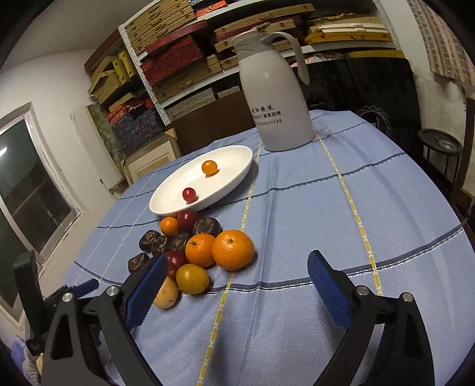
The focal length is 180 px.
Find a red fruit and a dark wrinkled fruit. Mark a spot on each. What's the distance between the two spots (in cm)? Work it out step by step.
Red fruit: pixel (187, 219), depth ≈ 27.4 cm
Dark wrinkled fruit: pixel (208, 225), depth ≈ 25.8 cm
Gap in the image plane ≈ 3.7 cm
Depth gap = 27.4 − 25.8 = 1.6 cm
Distance = √(gap in the image plane² + depth gap²) = √(3.7² + 1.6²) = 4.0 cm
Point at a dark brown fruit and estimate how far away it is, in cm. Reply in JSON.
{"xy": [137, 263], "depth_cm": 25.1}
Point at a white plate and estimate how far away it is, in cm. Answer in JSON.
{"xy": [233, 160], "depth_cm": 43.6}
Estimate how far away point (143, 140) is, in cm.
138.9
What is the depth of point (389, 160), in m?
0.213
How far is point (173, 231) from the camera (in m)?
0.287
